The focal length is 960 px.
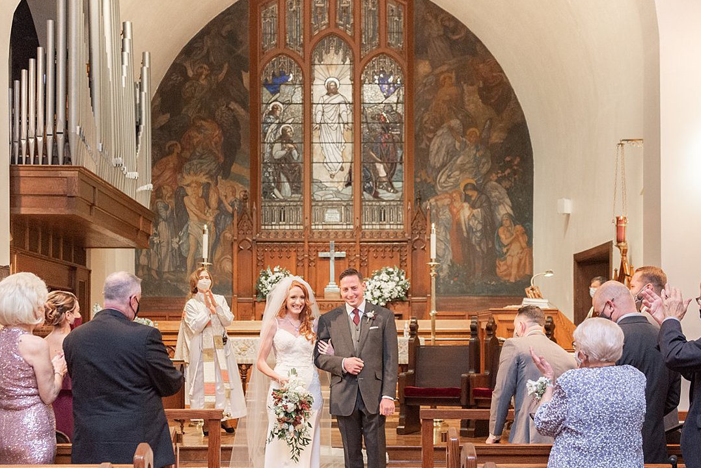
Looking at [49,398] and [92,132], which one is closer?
[49,398]

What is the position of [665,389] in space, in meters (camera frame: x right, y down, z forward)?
(1.55, 0.76, 4.74)

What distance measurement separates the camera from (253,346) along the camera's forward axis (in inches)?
407

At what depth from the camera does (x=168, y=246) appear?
1488 centimetres

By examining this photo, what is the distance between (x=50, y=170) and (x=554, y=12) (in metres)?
6.74

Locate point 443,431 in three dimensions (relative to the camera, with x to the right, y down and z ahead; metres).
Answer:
(0.88, 1.87, 9.02)

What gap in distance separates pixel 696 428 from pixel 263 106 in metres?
12.0

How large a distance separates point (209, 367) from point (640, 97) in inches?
201

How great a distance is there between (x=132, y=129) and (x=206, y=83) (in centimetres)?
457

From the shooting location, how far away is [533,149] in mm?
15075

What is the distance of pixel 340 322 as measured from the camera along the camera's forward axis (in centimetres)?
628

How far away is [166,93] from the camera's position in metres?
15.1

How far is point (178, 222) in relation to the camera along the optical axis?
1493 centimetres

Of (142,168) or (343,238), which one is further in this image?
(343,238)

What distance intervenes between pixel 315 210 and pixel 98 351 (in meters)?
11.0

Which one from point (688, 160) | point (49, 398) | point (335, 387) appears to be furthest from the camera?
point (688, 160)

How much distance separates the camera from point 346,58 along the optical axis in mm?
15374

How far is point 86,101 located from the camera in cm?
852

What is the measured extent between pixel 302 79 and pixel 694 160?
323 inches

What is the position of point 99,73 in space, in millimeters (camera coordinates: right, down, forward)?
(-2406, -1539, 9237)

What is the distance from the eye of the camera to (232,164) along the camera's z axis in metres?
15.1

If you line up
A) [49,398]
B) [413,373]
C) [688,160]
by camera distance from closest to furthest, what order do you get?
[49,398] < [688,160] < [413,373]

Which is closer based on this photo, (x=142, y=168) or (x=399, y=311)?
(x=142, y=168)
